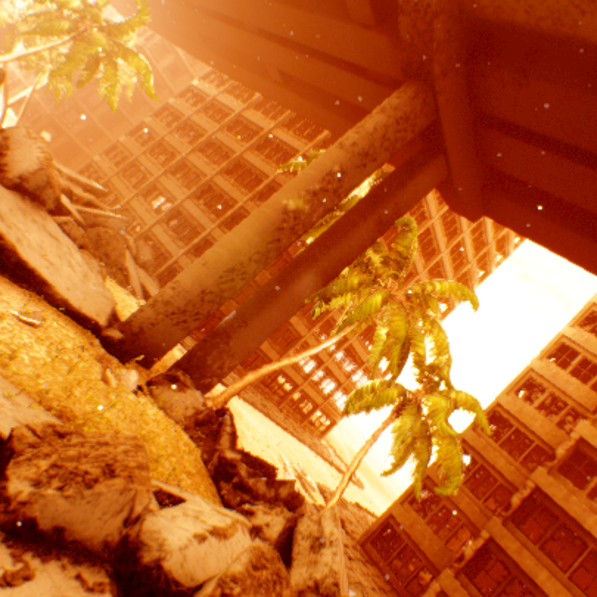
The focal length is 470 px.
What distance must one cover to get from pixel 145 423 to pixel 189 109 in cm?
4069

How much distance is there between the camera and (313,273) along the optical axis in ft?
58.4

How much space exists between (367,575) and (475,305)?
14.3m

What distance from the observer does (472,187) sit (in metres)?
20.2

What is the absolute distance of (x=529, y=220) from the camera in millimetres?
19182

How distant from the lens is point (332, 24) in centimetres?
2112

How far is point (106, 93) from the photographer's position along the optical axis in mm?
29651

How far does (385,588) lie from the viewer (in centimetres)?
2290

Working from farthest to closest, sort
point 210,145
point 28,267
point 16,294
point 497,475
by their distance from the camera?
point 210,145 > point 497,475 > point 28,267 > point 16,294

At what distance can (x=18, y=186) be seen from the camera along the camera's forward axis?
550 inches

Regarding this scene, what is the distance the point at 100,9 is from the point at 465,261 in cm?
3636

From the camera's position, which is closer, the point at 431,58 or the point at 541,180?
the point at 431,58

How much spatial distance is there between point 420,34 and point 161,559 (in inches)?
630

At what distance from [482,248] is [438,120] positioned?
34.0m

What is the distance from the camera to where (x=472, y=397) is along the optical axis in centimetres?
1526

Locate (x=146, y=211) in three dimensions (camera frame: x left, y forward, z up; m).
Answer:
(11.78, 38.91, 6.90)

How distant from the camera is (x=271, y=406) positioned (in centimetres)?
3893

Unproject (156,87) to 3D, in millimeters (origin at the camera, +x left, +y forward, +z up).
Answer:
(17001, 60138, 25912)

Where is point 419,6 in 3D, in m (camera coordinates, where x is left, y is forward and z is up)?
(-3.84, 14.45, 9.16)

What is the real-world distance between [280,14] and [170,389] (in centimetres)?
2023

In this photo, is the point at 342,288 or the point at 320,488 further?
the point at 320,488

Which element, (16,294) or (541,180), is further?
(541,180)

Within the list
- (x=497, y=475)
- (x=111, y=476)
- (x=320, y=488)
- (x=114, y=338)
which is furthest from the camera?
(x=320, y=488)
